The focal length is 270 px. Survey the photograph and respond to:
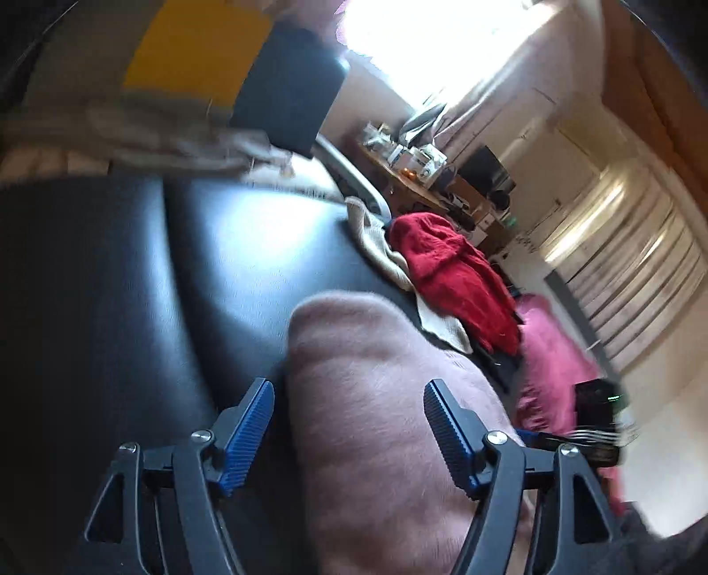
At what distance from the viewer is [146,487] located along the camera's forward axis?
0.176 feet

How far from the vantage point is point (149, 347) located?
6.77 inches

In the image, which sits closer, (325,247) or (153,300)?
(153,300)

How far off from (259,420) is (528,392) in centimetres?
117.3

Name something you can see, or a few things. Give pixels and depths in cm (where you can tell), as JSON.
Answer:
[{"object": "pink knit sweater", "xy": [376, 398]}, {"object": "pink pouf", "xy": [553, 367], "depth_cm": 94.0}]

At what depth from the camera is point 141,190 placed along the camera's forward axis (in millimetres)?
256

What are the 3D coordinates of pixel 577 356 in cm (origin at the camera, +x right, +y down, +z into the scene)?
(180.8, 38.5, 155.3)

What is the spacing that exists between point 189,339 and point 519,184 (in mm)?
3275

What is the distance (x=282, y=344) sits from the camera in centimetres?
25.6

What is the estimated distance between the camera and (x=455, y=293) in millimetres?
509

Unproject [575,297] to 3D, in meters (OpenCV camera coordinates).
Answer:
(2.411, -0.111, 2.142)

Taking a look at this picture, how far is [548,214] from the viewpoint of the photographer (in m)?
2.246

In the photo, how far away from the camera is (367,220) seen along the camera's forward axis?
533 mm

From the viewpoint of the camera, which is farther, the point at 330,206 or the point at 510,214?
the point at 510,214

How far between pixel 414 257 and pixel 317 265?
0.736ft

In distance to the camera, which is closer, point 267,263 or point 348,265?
point 267,263

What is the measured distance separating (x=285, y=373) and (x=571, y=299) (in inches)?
122.09

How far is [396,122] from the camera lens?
134.1 centimetres
